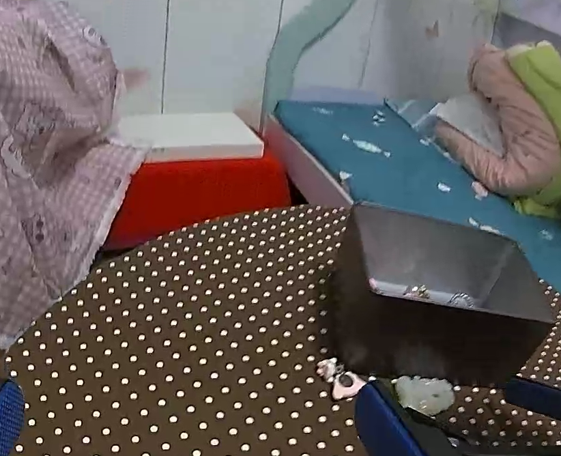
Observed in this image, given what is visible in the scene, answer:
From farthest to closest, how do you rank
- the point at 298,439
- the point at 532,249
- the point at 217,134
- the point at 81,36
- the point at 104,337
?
the point at 217,134, the point at 532,249, the point at 81,36, the point at 104,337, the point at 298,439

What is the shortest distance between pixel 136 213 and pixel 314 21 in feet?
3.086

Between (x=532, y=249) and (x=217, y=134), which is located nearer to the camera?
(x=532, y=249)

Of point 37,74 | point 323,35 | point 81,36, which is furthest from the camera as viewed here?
point 323,35

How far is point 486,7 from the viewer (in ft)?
5.355

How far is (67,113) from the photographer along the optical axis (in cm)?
83.9

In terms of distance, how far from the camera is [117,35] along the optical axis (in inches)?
47.36

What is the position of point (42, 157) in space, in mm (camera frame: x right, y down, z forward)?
(-522, -170, 823)

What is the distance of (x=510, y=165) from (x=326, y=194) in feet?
2.079

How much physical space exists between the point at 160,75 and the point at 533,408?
141.6cm

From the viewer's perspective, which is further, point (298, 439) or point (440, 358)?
point (440, 358)

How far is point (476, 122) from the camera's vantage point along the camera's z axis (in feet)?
4.460

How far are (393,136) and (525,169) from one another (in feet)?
1.644

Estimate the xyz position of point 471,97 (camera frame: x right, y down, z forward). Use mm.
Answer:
(729, -483, 1396)

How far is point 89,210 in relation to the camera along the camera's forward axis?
1.029m

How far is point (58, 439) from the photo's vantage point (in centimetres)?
17.2

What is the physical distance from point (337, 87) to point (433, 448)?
1.665m

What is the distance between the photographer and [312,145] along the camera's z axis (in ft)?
4.264

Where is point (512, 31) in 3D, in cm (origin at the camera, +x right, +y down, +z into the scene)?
(115.5, -93.2, 161.9)

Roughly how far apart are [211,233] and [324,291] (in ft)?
0.342

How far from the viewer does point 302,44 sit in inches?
57.06

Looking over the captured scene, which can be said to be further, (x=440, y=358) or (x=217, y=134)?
(x=217, y=134)

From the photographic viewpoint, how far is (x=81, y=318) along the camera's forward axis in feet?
0.796
